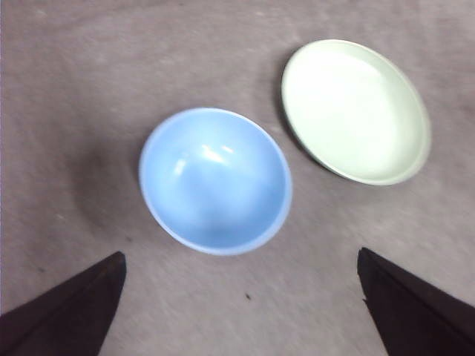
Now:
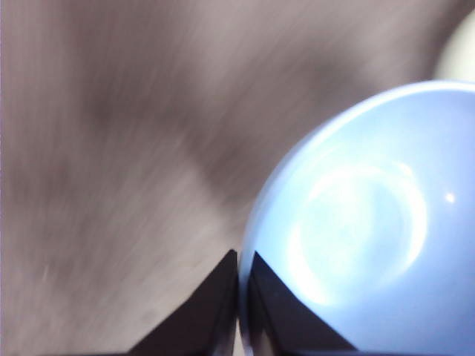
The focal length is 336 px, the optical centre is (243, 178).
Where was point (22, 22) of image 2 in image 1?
[41, 69]
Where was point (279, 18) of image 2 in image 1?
[198, 60]
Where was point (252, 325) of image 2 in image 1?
on the gripper
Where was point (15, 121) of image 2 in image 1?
[38, 123]
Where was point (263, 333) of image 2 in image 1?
on the gripper
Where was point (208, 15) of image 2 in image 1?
[155, 60]
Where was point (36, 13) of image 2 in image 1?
[50, 64]
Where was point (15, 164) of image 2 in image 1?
[39, 147]
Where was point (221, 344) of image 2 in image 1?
on the gripper
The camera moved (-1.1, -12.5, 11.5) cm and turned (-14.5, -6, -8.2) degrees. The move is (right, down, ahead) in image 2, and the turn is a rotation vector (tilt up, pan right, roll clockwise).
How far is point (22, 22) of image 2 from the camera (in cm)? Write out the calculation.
Same point in image 1: (41, 69)
Lens distortion: small
Corrected for the turn = (41, 69) rotated by (14.5, 6, 8.2) degrees = (88, -55)
Disparity in y = -55 - 22 = -77 px
Pixels from centre = -55 - 178 = -233 px
Depth = (focal length * move down - pixels from centre * move ahead) / disparity = (336 * (-12.5) - (-233) * 11.5) / (-77) = (-4200 - (-2679.5)) / (-77) = -1520.5 / (-77) = 19.7 cm
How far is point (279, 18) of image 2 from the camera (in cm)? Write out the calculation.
Same point in image 1: (198, 60)
Lens distortion: small
Corrected for the turn = (198, 60) rotated by (14.5, 6, 8.2) degrees = (256, -50)
Disparity in y = -50 - 18 = -68 px
Pixels from centre = -50 - 178 = -228 px
Depth = (focal length * move down - pixels from centre * move ahead) / disparity = (336 * (-12.5) - (-228) * 11.5) / (-68) = (-4200 - (-2622)) / (-68) = -1578 / (-68) = 23.2 cm
